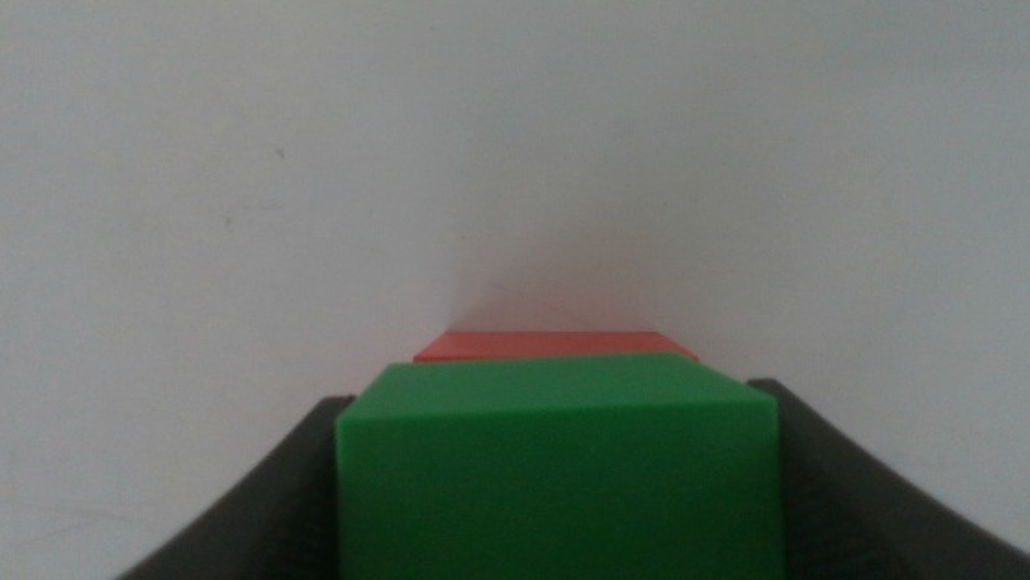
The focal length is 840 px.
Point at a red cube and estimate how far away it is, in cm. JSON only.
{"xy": [552, 343], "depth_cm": 18.5}
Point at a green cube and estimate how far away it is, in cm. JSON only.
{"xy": [562, 471], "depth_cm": 10.3}
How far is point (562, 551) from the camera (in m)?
0.104
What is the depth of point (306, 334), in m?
0.192
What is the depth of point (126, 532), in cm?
19.3
